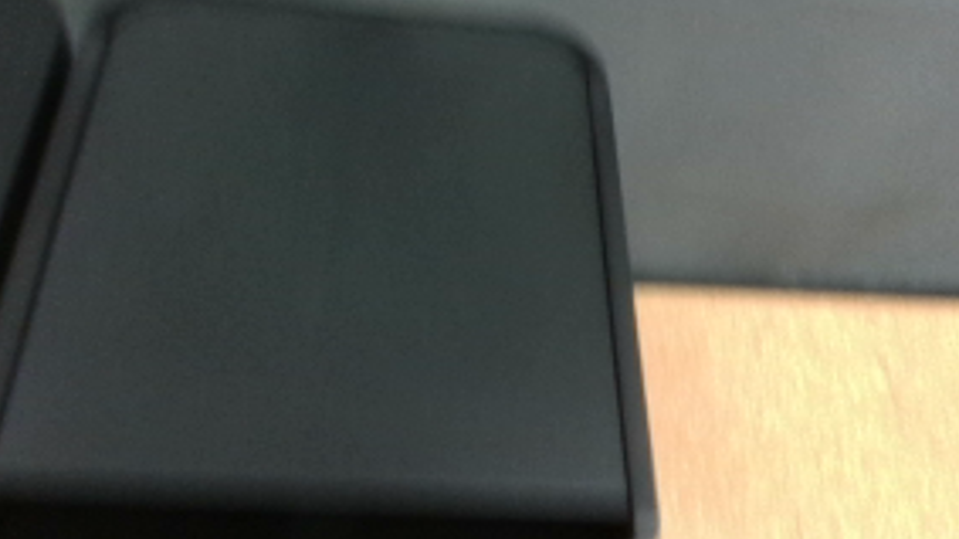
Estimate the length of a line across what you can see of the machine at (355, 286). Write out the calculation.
Real size ≈ 11.3 cm
Edge pixels: (42, 286), (628, 286)
Size in pixels = 628 - 42 = 586 px
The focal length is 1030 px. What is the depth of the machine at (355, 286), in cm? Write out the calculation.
Depth = focal length × real size / size in pixels = 1030 × 11.3 / 586 = 19.9 cm
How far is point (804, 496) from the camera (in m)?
0.52
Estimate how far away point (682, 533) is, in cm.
49.8
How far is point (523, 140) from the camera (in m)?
0.23
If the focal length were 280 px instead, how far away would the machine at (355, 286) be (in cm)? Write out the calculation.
Depth = focal length × real size / size in pixels = 280 × 11.3 / 586 = 5.4 cm
